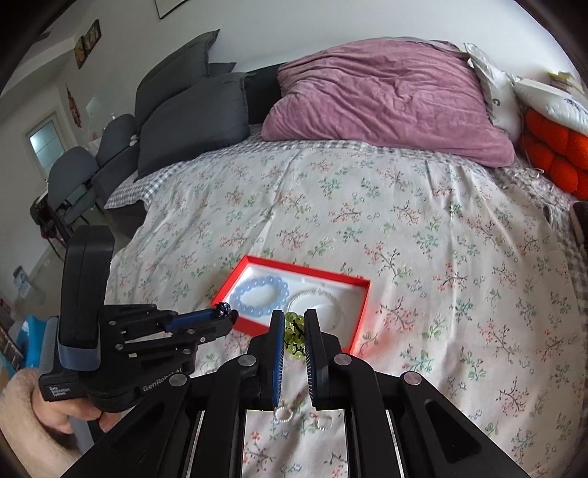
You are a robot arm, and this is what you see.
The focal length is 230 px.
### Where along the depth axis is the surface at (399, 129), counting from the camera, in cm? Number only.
50.6

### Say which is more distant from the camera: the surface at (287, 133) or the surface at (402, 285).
surface at (287, 133)

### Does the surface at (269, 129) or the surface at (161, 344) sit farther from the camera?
surface at (269, 129)

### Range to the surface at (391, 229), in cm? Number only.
36.2

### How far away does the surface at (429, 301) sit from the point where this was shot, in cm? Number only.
26.9

